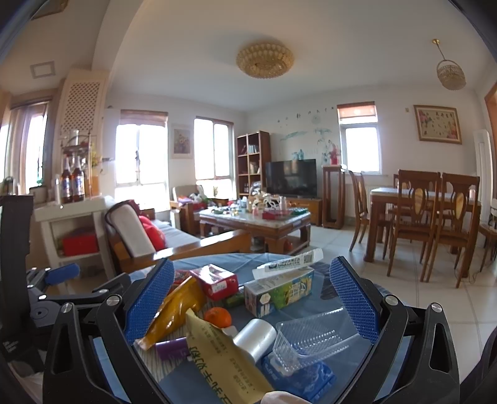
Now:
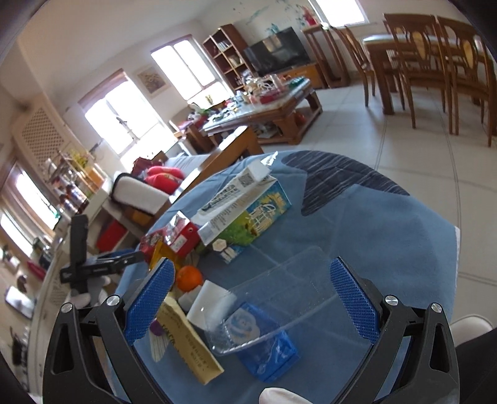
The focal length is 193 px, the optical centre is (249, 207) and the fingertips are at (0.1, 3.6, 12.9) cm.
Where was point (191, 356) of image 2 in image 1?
[234, 379]
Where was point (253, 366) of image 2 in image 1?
[295, 389]
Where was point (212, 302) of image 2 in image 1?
[262, 334]
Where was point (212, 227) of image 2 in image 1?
[262, 284]
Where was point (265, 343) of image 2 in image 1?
[304, 371]
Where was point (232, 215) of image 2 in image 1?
[280, 281]
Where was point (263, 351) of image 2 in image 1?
[304, 378]
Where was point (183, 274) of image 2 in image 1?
[218, 312]
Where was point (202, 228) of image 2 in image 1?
[249, 283]
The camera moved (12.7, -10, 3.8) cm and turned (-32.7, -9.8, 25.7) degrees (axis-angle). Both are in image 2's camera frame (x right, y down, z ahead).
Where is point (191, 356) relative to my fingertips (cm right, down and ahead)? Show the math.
In image 1: (234, 379)
Lens distortion: large, but it mostly cancels out here
Without the rotation = (234, 379) rotated by (32.7, 9.8, -25.7) degrees = (305, 228)
Disparity in y = 228 - 356 = -128 px
Pixels from centre = 228 - 207 = 21 px
Depth = (focal length · move down - pixels from centre · move ahead) / disparity = (193 · (-10) - 21 · 3.8) / (-128) = (-1930 - 79.8) / (-128) = -2009.8 / (-128) = 15.7 cm
Right of the camera ≈ -6.3 cm
Down from the camera ≈ 16.2 cm
Offset = (right, down, depth) - fingertips = (-6.3, 16.2, 15.7) - (0.1, 3.6, 12.9) = (-6.4, 12.6, 2.8) cm
If I closed now, would that point be between the fingertips? no
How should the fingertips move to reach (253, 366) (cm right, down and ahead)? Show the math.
In image 1: (295, 389)
Lens distortion: large, but it mostly cancels out here
Without the rotation = (295, 389) rotated by (32.7, 9.8, -25.7) degrees = (356, 217)
Disparity in y = 217 - 366 = -149 px
Pixels from centre = 217 - 207 = 10 px
Depth = (focal length · move down - pixels from centre · move ahead) / disparity = (193 · (-10) - 10 · 3.8) / (-149) = (-1930 - 38) / (-149) = -1968 / (-149) = 13.2 cm
Right of the camera ≈ 0.4 cm
Down from the camera ≈ 14.5 cm
Offset = (right, down, depth) - fingertips = (0.4, 14.5, 13.2) - (0.1, 3.6, 12.9) = (0.3, 10.9, 0.3) cm
If I closed now, would that point be between the fingertips? no
